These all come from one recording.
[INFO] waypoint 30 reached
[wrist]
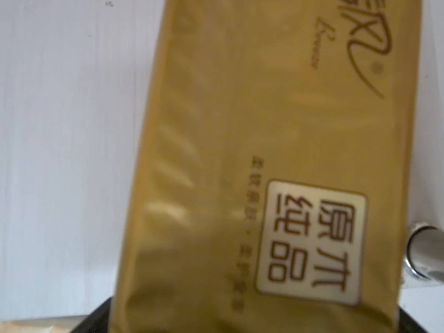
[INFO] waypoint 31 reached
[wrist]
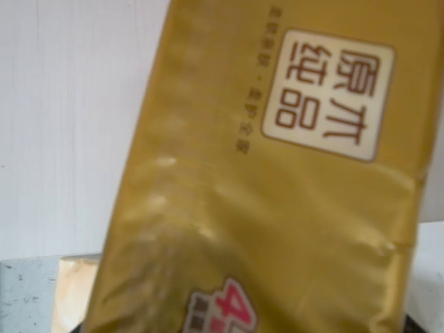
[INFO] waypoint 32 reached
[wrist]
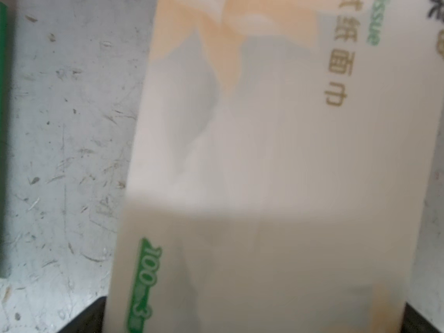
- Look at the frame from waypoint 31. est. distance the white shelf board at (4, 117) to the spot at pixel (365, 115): 214 mm
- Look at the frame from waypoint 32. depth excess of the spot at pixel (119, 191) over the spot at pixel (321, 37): 64 mm
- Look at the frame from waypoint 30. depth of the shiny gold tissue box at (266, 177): 64 mm
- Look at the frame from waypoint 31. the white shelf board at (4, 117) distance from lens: 180 mm
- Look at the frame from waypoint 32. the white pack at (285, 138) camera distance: 74 mm
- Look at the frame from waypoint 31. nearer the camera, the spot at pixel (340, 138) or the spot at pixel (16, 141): the spot at pixel (340, 138)
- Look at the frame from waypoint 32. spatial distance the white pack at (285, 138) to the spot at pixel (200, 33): 38 mm
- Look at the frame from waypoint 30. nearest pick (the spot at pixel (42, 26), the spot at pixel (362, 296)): the spot at pixel (362, 296)
